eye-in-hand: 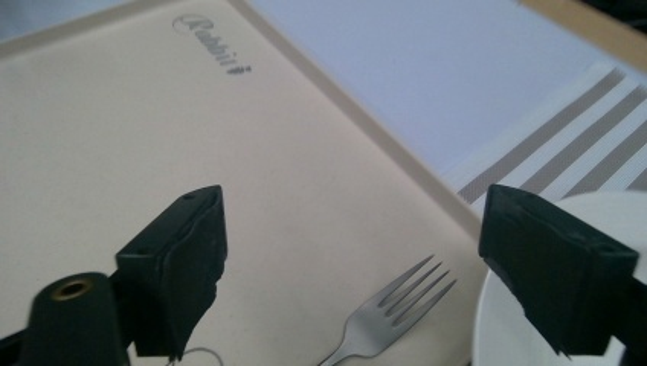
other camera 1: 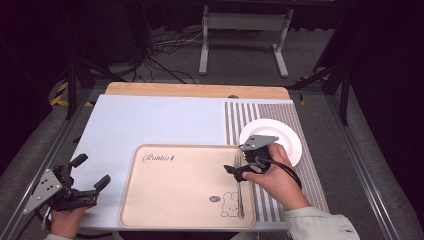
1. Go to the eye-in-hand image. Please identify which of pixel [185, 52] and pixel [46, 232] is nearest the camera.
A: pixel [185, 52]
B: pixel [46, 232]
B: pixel [46, 232]
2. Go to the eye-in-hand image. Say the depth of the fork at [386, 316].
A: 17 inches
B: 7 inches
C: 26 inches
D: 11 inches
B: 7 inches
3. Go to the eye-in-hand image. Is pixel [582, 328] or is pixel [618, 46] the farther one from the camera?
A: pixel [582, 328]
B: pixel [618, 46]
B: pixel [618, 46]
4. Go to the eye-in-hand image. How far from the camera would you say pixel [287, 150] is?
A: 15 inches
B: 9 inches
B: 9 inches
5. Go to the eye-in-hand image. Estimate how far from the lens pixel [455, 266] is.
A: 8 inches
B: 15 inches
A: 8 inches
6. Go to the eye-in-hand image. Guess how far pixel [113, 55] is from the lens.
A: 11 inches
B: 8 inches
A: 11 inches
